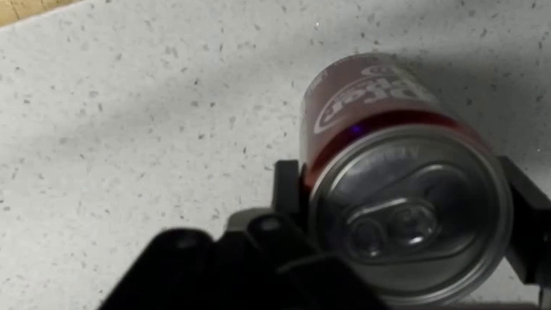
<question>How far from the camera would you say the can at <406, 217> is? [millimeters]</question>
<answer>Roughly 142 mm</answer>
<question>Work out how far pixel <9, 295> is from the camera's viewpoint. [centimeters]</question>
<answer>Roughly 27.4 cm</answer>
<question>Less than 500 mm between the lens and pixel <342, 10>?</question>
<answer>Yes</answer>
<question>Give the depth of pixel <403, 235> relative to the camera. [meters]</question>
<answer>Roughly 0.143 m</answer>
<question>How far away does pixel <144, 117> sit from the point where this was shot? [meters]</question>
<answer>Roughly 0.243 m</answer>
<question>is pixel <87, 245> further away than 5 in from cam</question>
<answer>Yes</answer>
